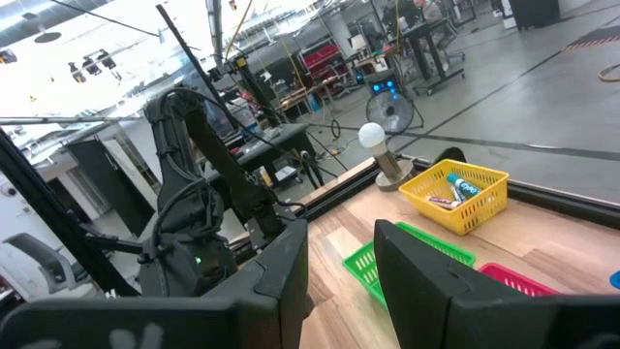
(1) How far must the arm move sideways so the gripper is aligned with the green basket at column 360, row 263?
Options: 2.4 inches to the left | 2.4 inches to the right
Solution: 2.4 inches to the right
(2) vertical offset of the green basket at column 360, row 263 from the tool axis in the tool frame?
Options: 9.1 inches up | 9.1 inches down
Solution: 9.1 inches down
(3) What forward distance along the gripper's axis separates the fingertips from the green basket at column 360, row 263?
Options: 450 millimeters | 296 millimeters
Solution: 296 millimeters
